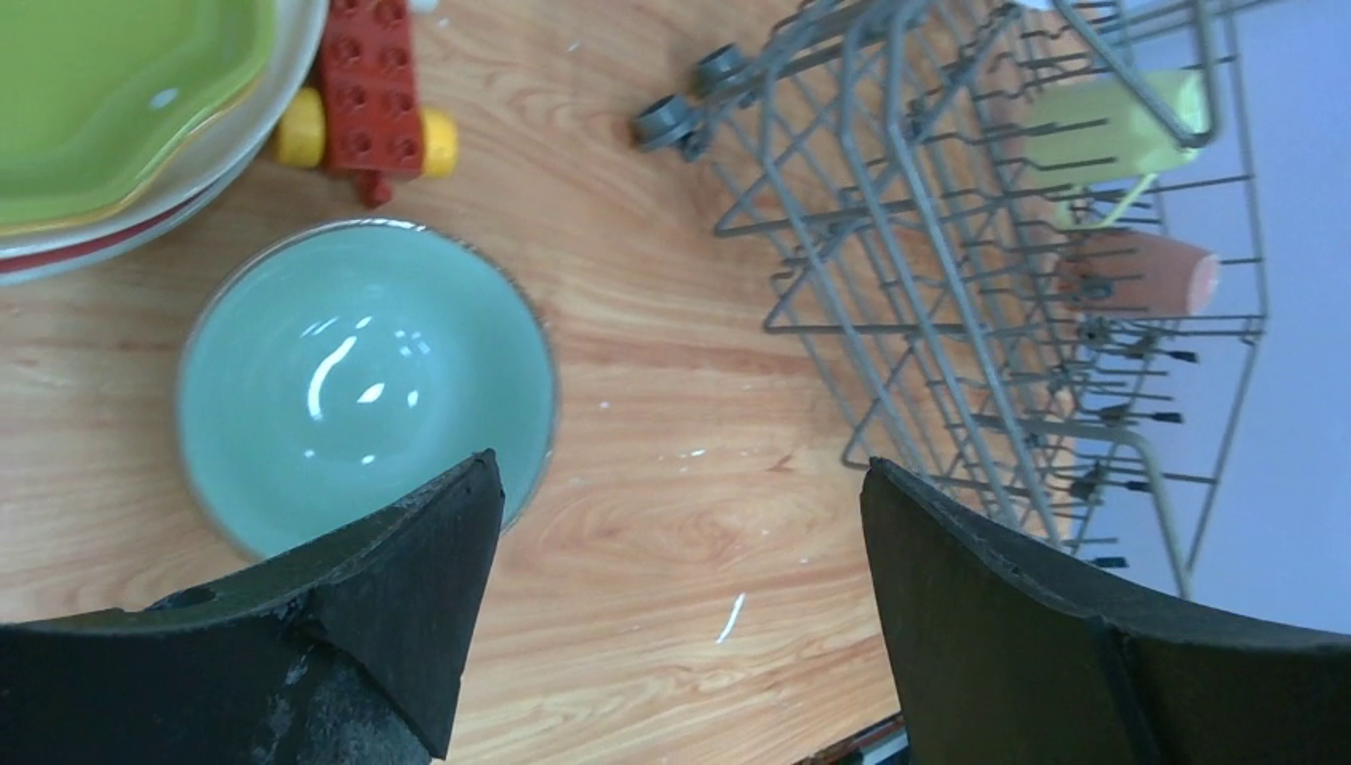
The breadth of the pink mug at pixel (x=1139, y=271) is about 3 inches.
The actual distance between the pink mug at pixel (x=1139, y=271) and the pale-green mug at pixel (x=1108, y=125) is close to 5 inches.
